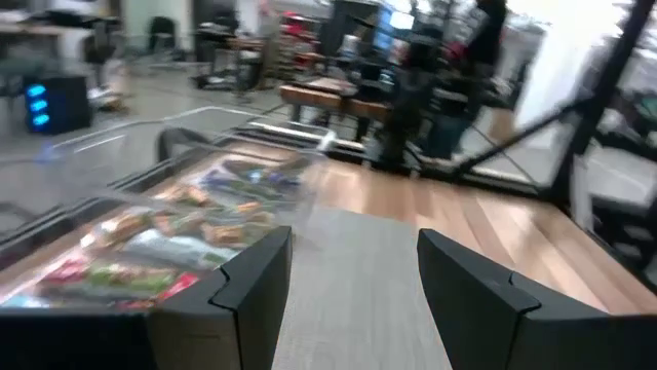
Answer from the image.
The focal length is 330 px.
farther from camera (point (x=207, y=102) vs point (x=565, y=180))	point (x=207, y=102)
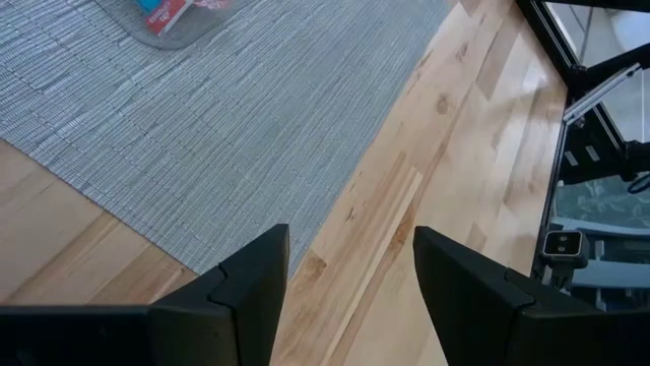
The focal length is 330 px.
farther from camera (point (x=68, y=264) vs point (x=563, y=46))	point (x=563, y=46)
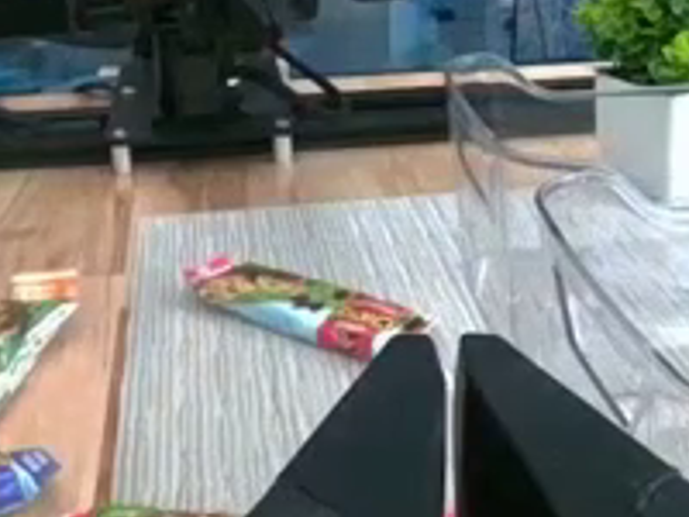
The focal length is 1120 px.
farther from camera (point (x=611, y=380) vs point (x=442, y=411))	point (x=611, y=380)
